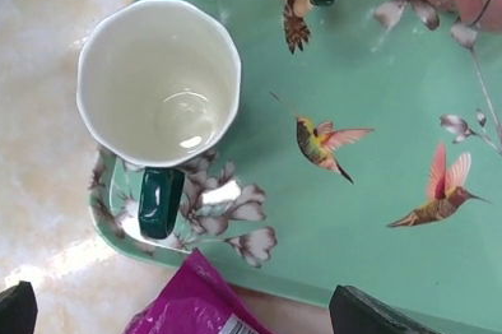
Mirror this picture across its horizontal midline: is the mug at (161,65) now left or right of centre?
left
To get the mug more centred, should the arm rotate the camera a bit left?
yes
